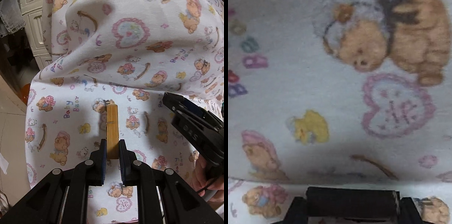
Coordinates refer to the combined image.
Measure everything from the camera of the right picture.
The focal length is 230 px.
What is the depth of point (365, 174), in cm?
11.8
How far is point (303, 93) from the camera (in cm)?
7.7
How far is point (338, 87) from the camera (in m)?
0.074
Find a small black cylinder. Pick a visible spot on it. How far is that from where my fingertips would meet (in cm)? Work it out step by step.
Where the fingertips would meet: pixel (354, 206), depth ≈ 12.9 cm
Small black cylinder: pixel (351, 203), depth ≈ 11.4 cm
Forward = object depth - fingertip depth = 11.4 - 12.9 = -1.5 cm
Right of the fingertips ≈ -0.2 cm
Down from the fingertips ≈ -0.6 cm
Straight-line distance = sqrt(forward^2 + right^2 + down^2) = sqrt((-1.5)^2 + (-0.2)^2 + (-0.6)^2) = 1.6 cm
